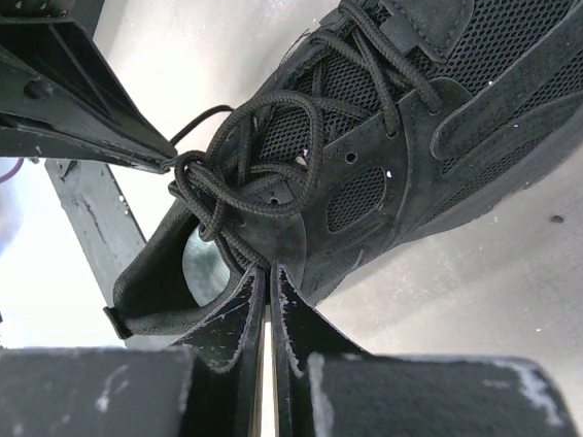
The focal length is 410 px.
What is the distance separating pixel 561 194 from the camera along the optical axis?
176 mm

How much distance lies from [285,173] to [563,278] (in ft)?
0.45

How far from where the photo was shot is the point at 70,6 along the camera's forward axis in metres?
0.18

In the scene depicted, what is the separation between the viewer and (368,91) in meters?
0.14

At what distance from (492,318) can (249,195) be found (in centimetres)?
14.2

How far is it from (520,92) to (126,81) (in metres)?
0.33

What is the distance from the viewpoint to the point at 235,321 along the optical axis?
3.59 inches

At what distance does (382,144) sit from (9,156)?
0.475ft

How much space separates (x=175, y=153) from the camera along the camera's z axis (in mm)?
210

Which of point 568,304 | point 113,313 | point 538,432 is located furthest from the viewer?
point 113,313

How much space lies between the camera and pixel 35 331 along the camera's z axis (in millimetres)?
621

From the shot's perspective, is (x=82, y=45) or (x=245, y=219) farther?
(x=82, y=45)

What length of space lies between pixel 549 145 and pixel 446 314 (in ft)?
0.34

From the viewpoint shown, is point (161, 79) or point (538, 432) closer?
point (538, 432)

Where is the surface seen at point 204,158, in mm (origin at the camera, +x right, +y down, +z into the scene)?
(-31, -21, 141)

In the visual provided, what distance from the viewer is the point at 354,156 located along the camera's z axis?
5.42 inches

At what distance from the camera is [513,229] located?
19.0cm

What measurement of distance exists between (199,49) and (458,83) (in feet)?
0.72

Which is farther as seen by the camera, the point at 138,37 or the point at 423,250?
the point at 138,37

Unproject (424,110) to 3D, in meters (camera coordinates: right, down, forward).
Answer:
(0.043, -0.035, 0.131)

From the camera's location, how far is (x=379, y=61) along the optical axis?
131 millimetres

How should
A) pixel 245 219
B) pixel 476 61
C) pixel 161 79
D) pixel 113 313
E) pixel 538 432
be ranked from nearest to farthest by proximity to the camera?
pixel 538 432 < pixel 476 61 < pixel 245 219 < pixel 113 313 < pixel 161 79

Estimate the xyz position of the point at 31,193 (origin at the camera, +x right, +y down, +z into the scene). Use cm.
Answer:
(-35.2, -3.4, 53.0)
